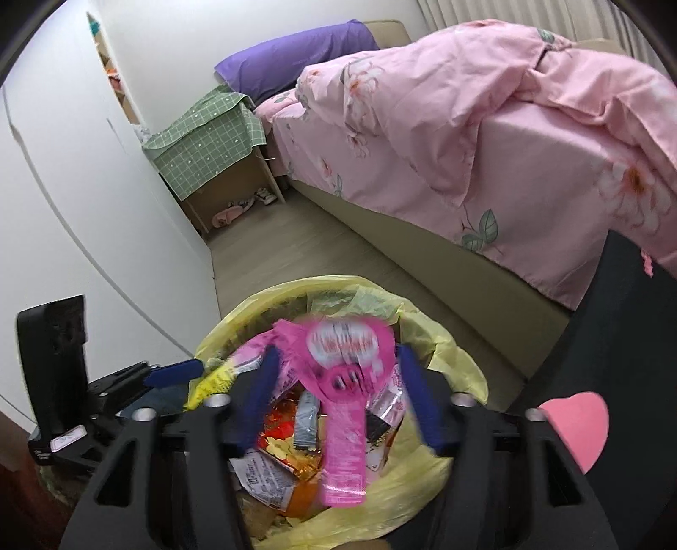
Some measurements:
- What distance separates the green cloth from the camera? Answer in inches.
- About 45.3 inches from the camera.
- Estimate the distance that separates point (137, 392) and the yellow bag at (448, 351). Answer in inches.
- Somewhere around 9.5 inches.
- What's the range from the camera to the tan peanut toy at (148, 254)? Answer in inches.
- I don't see a tan peanut toy.
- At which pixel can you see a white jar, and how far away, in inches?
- I can't tell, because I don't see any white jar.
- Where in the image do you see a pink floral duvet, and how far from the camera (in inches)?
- (486, 126), 10.6 inches
